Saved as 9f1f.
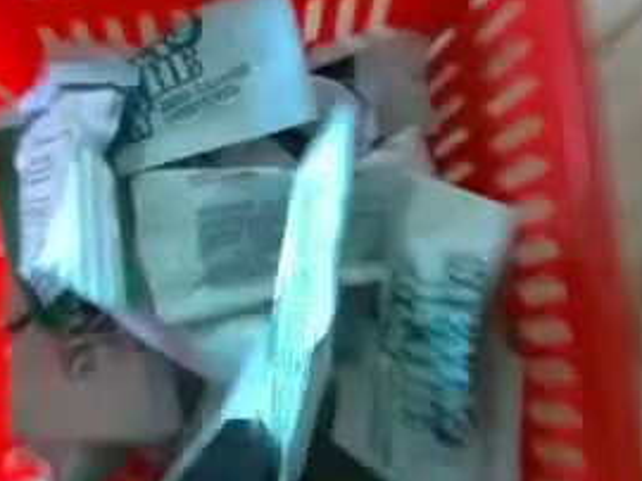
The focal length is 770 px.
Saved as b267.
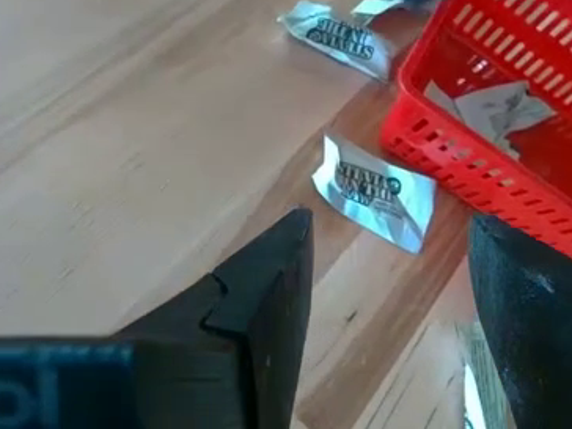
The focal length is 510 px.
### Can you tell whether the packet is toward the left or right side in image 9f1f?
left

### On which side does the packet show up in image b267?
right

